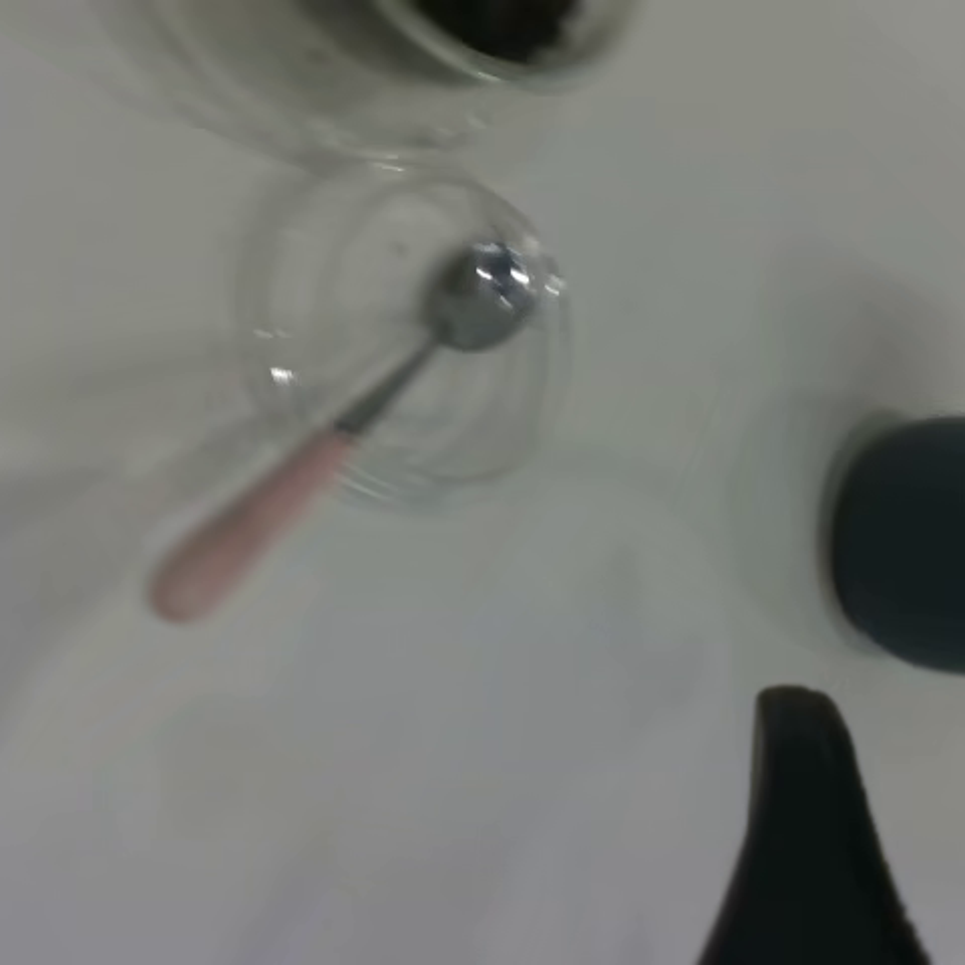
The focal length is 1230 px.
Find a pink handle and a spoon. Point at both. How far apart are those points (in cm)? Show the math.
Pink handle: pixel (214, 561), depth ≈ 28.4 cm
Spoon: pixel (481, 300), depth ≈ 33.5 cm
Offset across the image ≈ 8.9 cm
Depth offset = 33.5 - 28.4 = 5.1 cm
Distance = √(offset across the image² + depth offset²) = √(8.9² + 5.1²) = 10.3 cm
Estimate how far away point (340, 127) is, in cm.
30.4
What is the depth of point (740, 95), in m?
0.411
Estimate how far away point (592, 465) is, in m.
0.366
